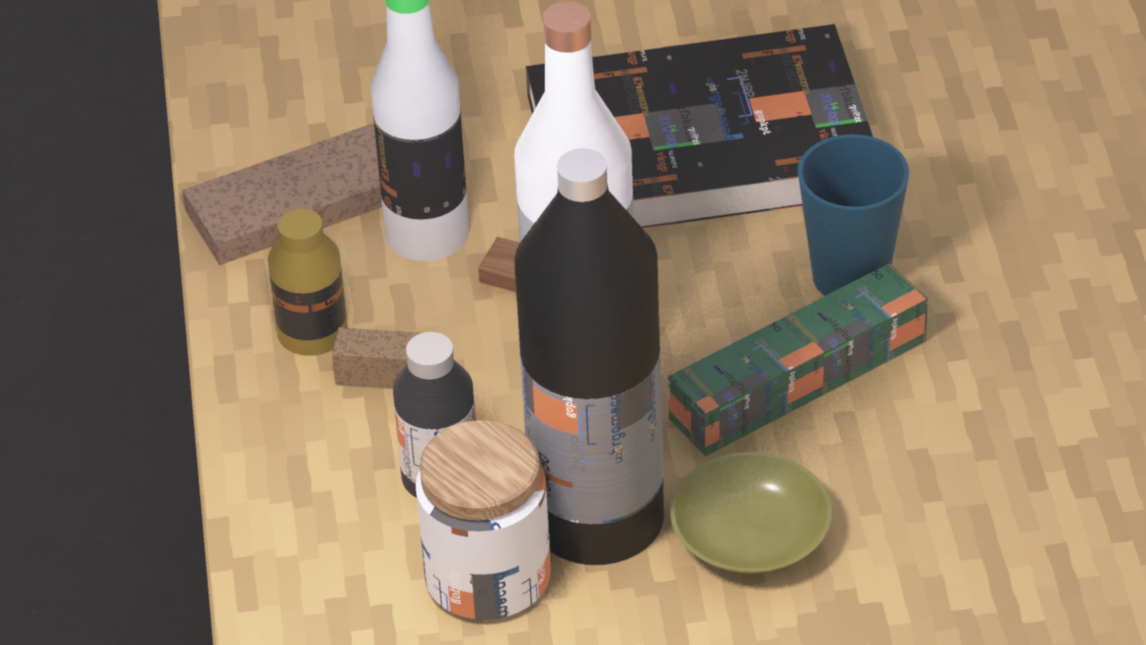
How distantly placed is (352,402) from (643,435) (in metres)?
0.26

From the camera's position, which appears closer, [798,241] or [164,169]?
[798,241]

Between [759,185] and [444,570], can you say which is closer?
[444,570]

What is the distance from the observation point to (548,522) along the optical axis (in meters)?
2.39

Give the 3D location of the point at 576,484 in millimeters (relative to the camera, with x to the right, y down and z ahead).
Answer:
(2, 102, 2347)

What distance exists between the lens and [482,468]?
2314mm

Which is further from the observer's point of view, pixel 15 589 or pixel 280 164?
pixel 15 589

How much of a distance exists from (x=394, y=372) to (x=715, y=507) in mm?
245

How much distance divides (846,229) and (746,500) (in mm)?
206

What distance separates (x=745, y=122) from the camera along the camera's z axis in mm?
2656

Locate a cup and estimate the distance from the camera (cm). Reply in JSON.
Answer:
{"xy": [851, 206], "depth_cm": 248.7}

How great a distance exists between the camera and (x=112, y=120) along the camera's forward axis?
146.35 inches

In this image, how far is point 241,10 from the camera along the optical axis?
2.81 meters

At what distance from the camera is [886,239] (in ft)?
8.27

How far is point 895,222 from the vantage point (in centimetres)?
251.8

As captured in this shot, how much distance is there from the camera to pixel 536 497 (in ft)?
7.61

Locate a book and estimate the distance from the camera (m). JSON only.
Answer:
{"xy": [724, 119], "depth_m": 2.659}

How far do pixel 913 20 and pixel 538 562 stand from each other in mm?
630

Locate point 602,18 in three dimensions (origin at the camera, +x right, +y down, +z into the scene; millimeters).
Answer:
(22, -229, 2788)
